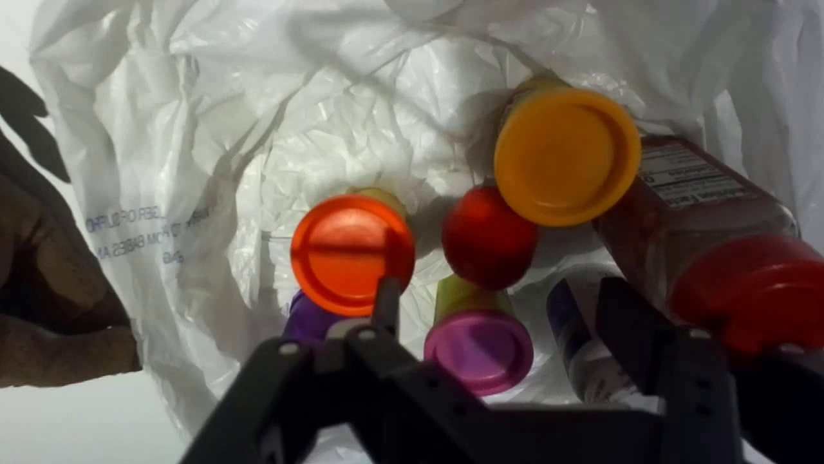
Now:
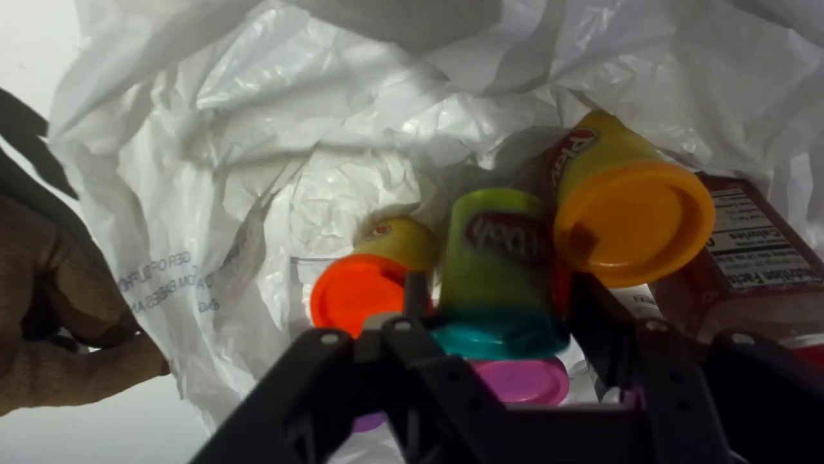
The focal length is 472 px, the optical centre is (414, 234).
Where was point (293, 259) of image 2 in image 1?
[265, 234]
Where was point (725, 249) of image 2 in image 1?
[664, 183]
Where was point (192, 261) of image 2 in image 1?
[161, 216]
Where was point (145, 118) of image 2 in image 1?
[122, 56]
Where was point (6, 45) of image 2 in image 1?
[14, 22]
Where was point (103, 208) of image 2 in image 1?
[77, 139]
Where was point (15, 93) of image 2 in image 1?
[16, 72]
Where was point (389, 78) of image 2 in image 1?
[347, 37]
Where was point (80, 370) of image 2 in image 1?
[48, 348]
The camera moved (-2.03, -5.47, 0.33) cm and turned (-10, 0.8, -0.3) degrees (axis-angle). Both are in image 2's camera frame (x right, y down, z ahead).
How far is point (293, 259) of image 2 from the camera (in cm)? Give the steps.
Same point in image 1: (265, 234)
Lens distortion: small
Corrected for the turn = (265, 234) rotated by (10, -0.8, 0.3) degrees = (256, 150)
Shift in y = 150 − 259 = -109 px
Pixels from centre = 150 − 234 = -84 px
Depth = (focal length × move down − pixels from centre × move ahead) / shift = (472 × (-5.47) − (-84) × 0.33) / (-109) = (-2581.84 − (-27.72)) / (-109) = -2554.12 / (-109) = 23.4 cm
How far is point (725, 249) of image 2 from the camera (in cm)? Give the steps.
Same point in image 1: (664, 183)
Lens distortion: small
Corrected for the turn = (664, 183) rotated by (10, -0.8, 0.3) degrees = (665, 99)
Shift in y = 99 − 249 = -150 px
Pixels from centre = 99 − 234 = -135 px
Depth = (focal length × move down − pixels from centre × move ahead) / shift = (472 × (-5.47) − (-135) × 0.33) / (-150) = (-2581.84 − (-44.55)) / (-150) = -2537.29 / (-150) = 16.9 cm
